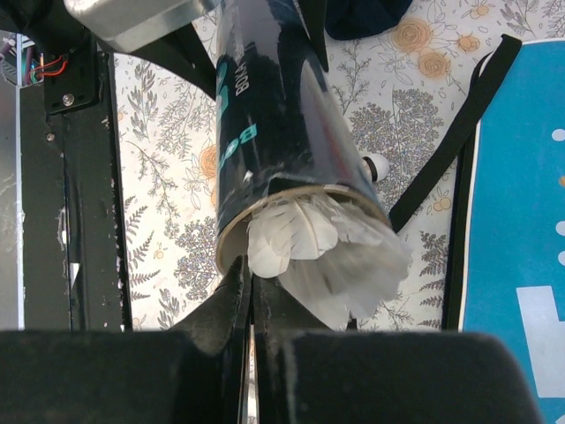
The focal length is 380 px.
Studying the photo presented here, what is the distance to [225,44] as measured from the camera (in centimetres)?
22.5

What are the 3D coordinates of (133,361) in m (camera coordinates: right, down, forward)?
(-0.013, 0.013, 0.031)

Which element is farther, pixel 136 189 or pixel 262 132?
pixel 136 189

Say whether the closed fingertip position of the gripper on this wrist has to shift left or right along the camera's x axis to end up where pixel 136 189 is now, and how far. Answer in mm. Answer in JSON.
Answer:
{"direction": "left", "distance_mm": 151}

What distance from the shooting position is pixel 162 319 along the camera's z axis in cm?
37.9

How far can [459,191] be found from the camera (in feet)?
1.130

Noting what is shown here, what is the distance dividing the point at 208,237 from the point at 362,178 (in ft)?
0.885

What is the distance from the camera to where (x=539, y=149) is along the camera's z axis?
33.3 cm

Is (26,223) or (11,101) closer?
(26,223)

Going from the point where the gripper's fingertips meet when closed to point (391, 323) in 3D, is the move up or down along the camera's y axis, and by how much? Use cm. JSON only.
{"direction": "down", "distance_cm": 8.1}

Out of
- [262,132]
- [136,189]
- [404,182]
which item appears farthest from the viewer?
[136,189]

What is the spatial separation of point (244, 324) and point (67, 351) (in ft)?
0.185

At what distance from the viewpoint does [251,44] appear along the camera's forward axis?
0.206m

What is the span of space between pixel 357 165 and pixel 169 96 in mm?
339

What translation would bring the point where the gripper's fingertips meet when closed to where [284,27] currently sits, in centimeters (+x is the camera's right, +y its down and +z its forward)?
(1.3, -12.3, 6.7)

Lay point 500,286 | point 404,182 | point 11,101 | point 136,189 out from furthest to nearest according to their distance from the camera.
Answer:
point 11,101 → point 136,189 → point 404,182 → point 500,286

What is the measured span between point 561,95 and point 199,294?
14.52 inches

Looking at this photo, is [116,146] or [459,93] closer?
[459,93]

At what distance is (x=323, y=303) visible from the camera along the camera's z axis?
0.137 m

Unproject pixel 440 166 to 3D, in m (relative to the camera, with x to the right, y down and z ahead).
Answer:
(0.142, -0.041, 0.357)

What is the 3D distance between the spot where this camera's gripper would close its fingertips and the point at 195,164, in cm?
28.2

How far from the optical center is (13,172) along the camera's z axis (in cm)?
43.9

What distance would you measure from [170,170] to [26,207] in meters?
0.183

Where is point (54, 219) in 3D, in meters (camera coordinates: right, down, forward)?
(-0.262, 0.009, 0.418)

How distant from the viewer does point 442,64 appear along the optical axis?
0.391 meters

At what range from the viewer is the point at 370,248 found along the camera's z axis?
13.5 cm

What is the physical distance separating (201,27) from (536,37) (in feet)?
1.135
